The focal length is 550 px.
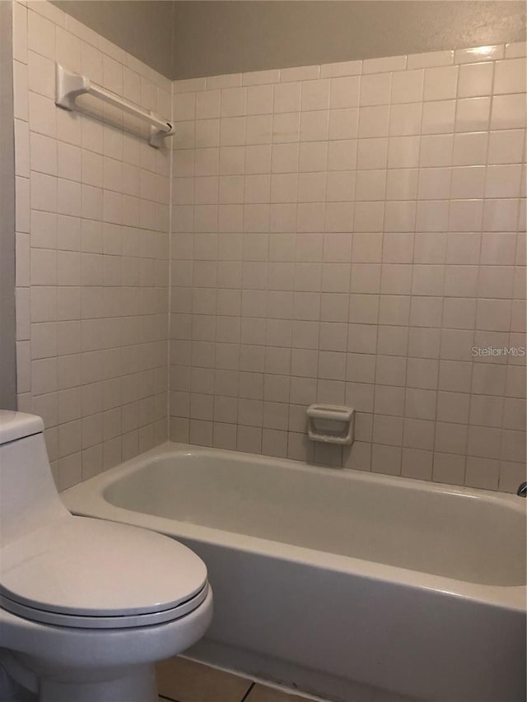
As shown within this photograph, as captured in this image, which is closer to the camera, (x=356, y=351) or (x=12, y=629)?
(x=12, y=629)

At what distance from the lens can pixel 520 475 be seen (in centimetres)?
201

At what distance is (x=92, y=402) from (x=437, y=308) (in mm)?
1332

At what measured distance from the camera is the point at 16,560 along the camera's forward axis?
1327 mm

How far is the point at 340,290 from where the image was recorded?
2184 mm

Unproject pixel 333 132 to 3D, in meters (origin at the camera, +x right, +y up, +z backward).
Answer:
(0.27, 0.85, -2.13)

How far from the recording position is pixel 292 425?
2.31m

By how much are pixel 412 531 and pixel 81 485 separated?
1.23 meters

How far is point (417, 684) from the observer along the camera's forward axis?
147 centimetres

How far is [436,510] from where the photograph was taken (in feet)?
6.71

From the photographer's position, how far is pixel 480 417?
2.05 metres

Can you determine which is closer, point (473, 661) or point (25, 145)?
point (473, 661)

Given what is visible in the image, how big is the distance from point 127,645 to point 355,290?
1.47 meters

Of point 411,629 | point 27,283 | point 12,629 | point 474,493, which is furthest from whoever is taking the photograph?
point 474,493

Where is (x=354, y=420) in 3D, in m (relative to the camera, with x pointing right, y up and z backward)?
(0.37, -0.28, -2.21)

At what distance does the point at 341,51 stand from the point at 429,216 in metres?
0.72

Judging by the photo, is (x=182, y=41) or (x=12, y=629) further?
(x=182, y=41)

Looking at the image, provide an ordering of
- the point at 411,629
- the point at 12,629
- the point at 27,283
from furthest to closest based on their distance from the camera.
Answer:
the point at 27,283, the point at 411,629, the point at 12,629

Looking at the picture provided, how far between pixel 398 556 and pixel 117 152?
1842 mm

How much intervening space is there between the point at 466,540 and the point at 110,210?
5.83 feet

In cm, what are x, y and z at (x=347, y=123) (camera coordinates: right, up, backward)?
(32, 88, -211)

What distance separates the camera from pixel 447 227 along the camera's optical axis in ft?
6.62

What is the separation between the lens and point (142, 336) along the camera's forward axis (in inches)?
90.0
